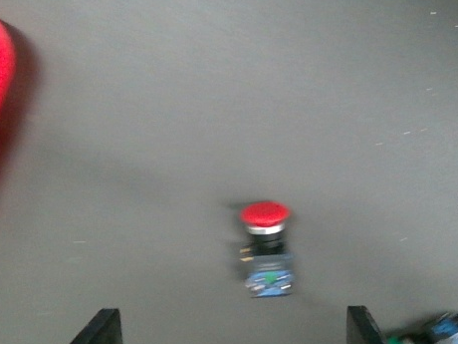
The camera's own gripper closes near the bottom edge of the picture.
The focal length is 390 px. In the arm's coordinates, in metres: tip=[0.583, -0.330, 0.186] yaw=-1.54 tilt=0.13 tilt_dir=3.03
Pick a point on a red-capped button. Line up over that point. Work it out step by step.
Red-capped button: pixel (269, 212)
Going straight down, the gripper lands at: (250, 220)
Gap right in the image: about 0.015 m
Gap up in the image: about 0.005 m
Image right, in the arm's axes = (cos(yaw), sin(yaw)) = (cos(-1.54), sin(-1.54)) = (0.031, -1.000)
Image up, in the arm's axes = (-sin(yaw), cos(yaw)) = (1.000, 0.031)
Move = gap right * image right + gap up * image up = 0.015 * (0.031, -1.000) + 0.005 * (1.000, 0.031) = (0.005, -0.015) m
Target = tip + move = (0.583, -0.330) + (0.005, -0.015) = (0.588, -0.345) m
Distance to move = sqrt(0.005^2 + (-0.015)^2) = 0.016 m
Lined up already (within 0.02 m)? 0.016 < 0.02, so yes
